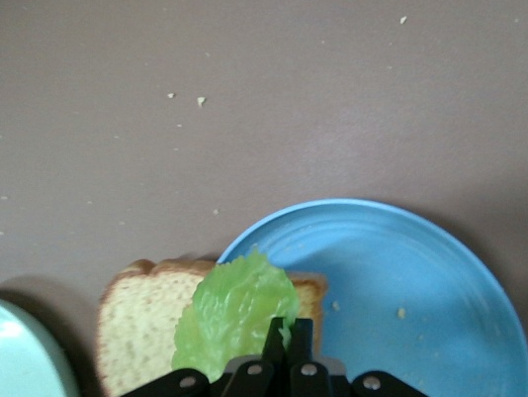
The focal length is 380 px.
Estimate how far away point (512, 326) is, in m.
0.199
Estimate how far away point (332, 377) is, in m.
0.122
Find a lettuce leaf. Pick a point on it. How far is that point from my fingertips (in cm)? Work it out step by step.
Where the fingertips would meet: at (293, 342), depth ≈ 16.4 cm
Lettuce leaf: at (244, 292), depth ≈ 16.1 cm
Forward = object depth - fingertip depth = 16.1 - 16.4 = -0.3 cm
Right of the fingertips ≈ -2.0 cm
Down from the fingertips ≈ -2.2 cm
Total distance = √(forward² + right² + down²) = √((-0.3)² + (-2.0)² + (-2.2)²) = 3.0 cm
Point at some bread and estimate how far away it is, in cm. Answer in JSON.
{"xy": [145, 297], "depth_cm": 22.5}
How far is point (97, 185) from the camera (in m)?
0.301
